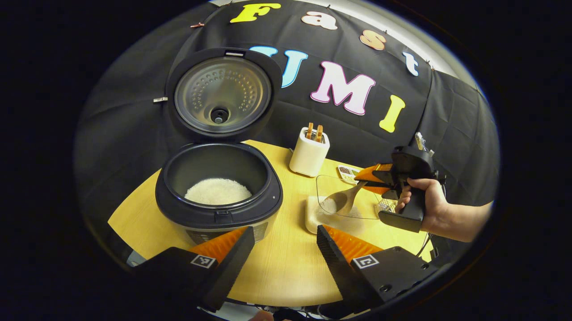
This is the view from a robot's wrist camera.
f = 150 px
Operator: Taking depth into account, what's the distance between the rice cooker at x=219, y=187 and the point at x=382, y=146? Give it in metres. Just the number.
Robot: 0.983
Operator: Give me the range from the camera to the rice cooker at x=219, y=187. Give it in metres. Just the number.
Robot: 0.317
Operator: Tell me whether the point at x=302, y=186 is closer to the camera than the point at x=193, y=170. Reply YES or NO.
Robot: NO
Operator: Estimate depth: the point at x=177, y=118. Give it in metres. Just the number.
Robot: 0.225
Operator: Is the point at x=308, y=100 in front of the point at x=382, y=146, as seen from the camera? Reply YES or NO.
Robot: YES
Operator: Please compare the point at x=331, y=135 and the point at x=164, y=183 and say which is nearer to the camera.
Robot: point at x=164, y=183
